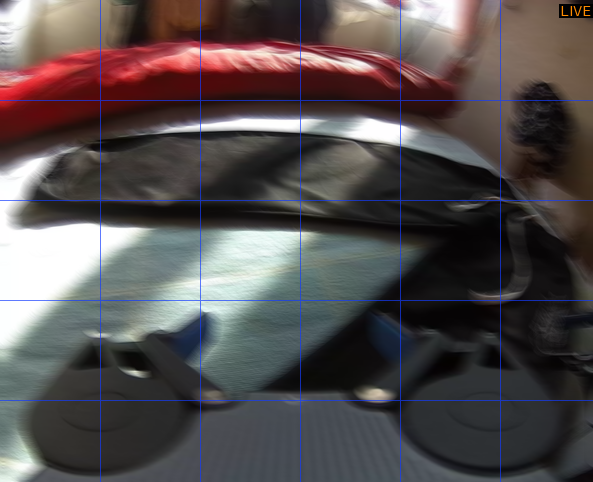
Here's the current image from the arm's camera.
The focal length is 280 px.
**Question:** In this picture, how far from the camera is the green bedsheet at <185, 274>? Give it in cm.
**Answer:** 21.8

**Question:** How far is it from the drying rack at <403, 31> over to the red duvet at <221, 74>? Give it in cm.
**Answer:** 231.6

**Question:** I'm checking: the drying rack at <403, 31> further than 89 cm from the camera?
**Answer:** Yes.

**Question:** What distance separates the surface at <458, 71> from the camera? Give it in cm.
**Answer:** 143.8

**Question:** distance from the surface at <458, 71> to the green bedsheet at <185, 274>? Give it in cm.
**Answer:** 220.6

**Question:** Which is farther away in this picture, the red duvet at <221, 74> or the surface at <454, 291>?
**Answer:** red duvet at <221, 74>

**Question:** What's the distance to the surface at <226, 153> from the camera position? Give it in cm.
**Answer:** 36.4

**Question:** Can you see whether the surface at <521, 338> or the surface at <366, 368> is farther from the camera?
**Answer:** surface at <521, 338>

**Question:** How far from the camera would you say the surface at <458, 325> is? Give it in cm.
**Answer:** 22.4

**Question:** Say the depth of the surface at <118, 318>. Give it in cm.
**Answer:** 17.7

